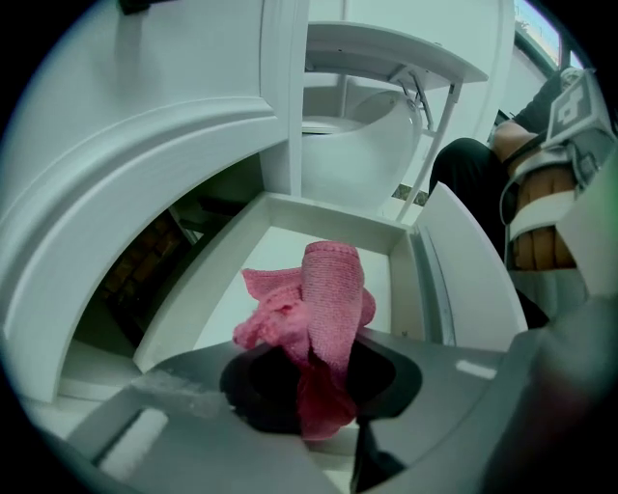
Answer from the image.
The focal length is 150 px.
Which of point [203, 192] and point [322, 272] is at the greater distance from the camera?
point [203, 192]
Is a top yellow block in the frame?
no
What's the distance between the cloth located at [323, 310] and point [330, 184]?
around 20.8 inches
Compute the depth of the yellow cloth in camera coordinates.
not in view
